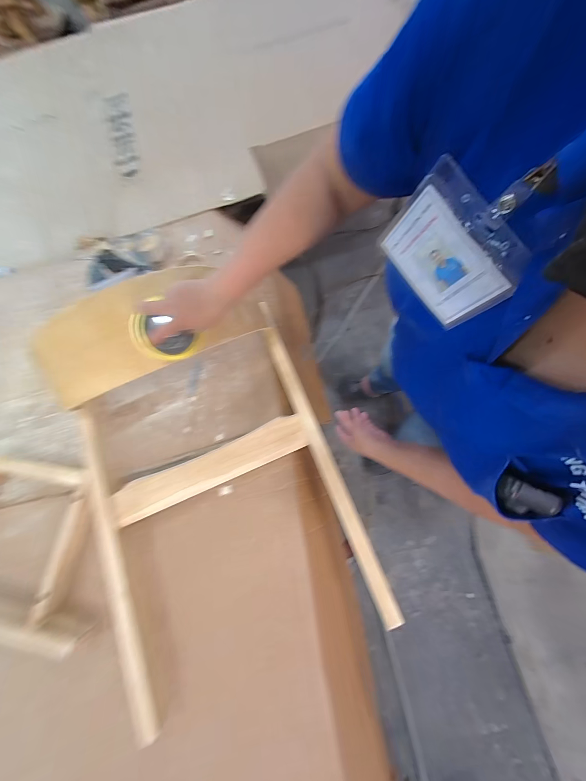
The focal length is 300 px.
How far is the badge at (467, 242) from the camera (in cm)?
21.4
